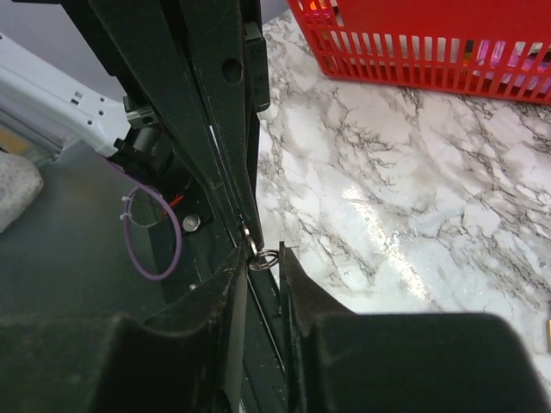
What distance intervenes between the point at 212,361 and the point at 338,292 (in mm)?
370

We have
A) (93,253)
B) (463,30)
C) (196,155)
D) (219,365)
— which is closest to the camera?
(219,365)

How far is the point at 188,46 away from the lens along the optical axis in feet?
0.41

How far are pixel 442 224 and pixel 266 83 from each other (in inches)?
12.46

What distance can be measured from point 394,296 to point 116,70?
1.182 ft

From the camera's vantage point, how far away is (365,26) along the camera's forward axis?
16.16 inches

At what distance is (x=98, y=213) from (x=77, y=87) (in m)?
0.27

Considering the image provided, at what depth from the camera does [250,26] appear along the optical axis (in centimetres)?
15.4

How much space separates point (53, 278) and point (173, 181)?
282 mm

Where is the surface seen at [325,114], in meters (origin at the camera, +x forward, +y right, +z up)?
(0.531, 0.074, 0.148)

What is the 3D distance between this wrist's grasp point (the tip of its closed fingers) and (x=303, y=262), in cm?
30.3

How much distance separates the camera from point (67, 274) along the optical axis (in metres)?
0.57

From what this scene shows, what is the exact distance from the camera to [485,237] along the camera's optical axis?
1.264ft

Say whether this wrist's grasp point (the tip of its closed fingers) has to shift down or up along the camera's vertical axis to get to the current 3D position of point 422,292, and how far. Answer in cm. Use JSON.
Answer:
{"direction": "down", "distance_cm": 7.7}

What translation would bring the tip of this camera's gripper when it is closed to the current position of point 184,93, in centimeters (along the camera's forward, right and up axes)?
(-1.9, -3.0, 6.4)

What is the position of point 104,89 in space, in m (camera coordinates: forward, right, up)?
(0.691, -0.357, 0.246)

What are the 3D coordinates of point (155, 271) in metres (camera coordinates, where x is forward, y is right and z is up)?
(0.515, -0.187, -0.096)

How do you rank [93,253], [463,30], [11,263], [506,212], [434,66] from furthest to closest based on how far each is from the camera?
[11,263] → [93,253] → [434,66] → [506,212] → [463,30]

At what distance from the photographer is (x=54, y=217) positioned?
2.105 feet

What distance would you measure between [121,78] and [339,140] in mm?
385

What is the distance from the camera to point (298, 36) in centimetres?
62.4

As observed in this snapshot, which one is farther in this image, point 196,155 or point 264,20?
point 264,20

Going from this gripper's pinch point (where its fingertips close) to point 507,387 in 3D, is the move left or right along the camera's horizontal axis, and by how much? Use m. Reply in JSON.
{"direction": "right", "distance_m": 0.026}

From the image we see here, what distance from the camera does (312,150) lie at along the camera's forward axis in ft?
1.68

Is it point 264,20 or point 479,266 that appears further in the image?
point 264,20

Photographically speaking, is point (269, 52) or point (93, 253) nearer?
point (93, 253)

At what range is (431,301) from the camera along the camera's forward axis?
0.38 metres
